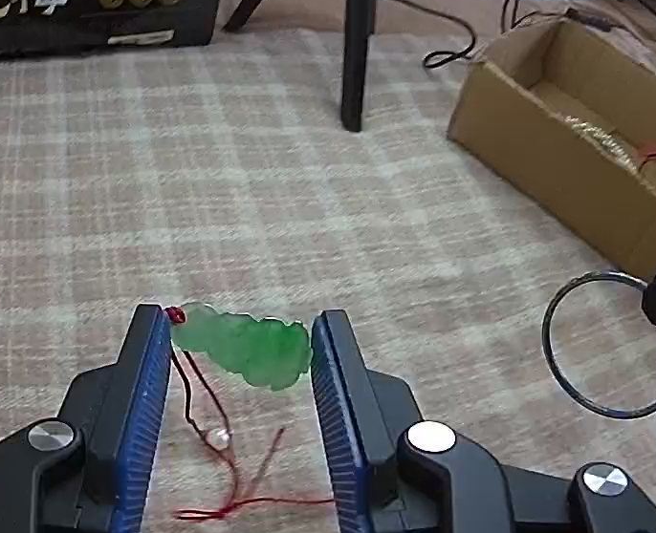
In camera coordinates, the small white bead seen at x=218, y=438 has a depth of 8.7 in.
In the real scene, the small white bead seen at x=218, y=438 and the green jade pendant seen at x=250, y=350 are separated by 4.6 in, point to point.
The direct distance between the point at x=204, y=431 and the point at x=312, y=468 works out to 1.8 in.
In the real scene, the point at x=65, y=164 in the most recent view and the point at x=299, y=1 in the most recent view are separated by 10.9 in, point to point.
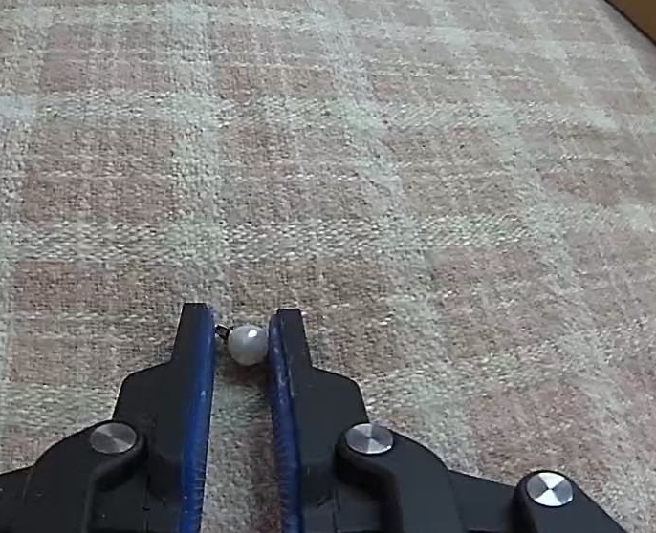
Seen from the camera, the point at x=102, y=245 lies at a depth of 4.8 in.
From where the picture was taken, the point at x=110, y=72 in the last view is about 5.8 in away.
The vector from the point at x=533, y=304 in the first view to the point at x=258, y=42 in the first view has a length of 10.6 in.
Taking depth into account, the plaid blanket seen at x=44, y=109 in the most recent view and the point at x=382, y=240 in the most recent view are 3.6 in apart.
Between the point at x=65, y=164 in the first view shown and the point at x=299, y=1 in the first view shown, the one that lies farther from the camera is the point at x=299, y=1 in the first view shown.
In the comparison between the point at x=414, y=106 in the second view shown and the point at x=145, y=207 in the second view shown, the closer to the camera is the point at x=145, y=207 in the second view shown.
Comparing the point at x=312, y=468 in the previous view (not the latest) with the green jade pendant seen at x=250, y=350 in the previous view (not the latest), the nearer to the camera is the green jade pendant seen at x=250, y=350 in the previous view (not the latest).
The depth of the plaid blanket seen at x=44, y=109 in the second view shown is 5.3 in.
